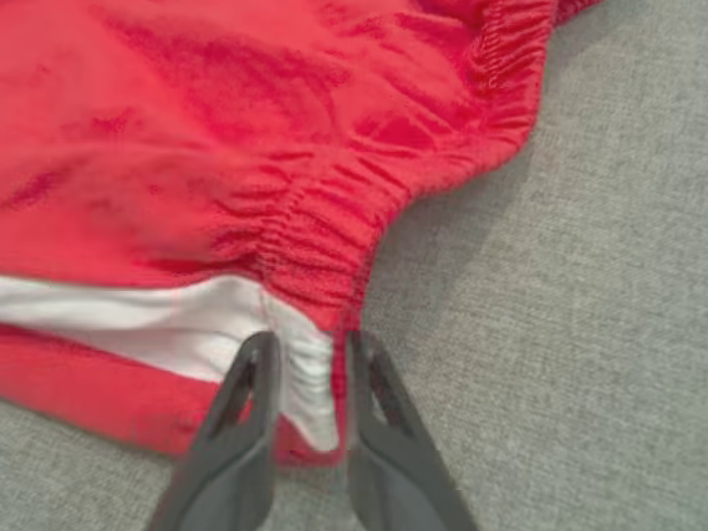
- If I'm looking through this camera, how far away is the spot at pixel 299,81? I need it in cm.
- About 16.0 cm.
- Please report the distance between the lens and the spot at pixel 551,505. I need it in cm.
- About 11.3 cm.
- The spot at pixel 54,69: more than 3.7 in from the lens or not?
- Yes.
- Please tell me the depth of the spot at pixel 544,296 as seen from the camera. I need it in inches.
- About 5.4 in.
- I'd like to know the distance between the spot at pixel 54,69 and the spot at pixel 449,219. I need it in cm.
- About 13.0 cm.
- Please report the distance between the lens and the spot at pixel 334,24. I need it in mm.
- About 177 mm.
